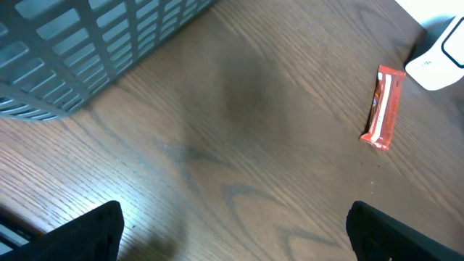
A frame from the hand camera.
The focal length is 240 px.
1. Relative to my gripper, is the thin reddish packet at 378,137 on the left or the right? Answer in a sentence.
Relative to the end effector, the thin reddish packet at 378,137 falls on the right.
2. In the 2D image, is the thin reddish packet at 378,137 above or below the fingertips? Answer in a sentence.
In the 2D image, the thin reddish packet at 378,137 is above the fingertips.
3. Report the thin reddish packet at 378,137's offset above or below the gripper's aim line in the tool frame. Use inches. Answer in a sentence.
The up/down move of the end effector in its own frame that lines it up with the thin reddish packet at 378,137 is 5.2 inches down.
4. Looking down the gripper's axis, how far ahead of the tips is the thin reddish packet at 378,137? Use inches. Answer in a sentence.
The approach depth from the fingertips to the thin reddish packet at 378,137 is about 12.6 inches.
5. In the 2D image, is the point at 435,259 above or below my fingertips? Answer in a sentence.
The point at 435,259 appears below the fingertips in the 2D image.
